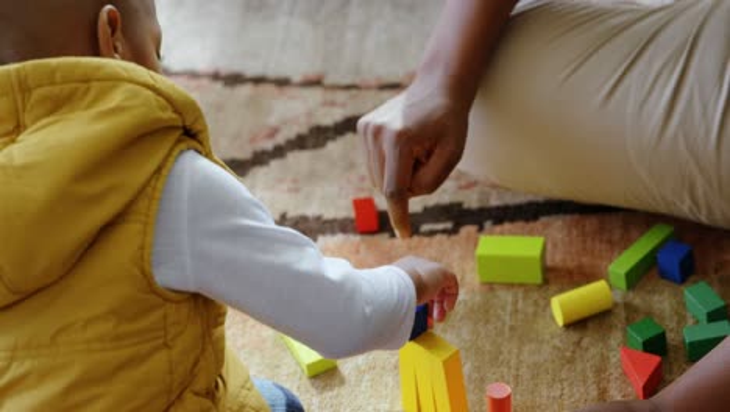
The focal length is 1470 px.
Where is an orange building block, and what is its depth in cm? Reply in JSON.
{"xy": [641, 370], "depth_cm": 109.8}
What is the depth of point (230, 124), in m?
1.474
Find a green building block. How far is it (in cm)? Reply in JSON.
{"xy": [638, 258], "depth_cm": 119.7}
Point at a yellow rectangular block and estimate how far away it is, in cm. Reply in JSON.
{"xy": [308, 358], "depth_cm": 116.5}
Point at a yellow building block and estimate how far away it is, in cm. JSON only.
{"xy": [582, 303], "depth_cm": 116.8}
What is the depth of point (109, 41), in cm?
94.7
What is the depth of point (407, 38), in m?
1.564
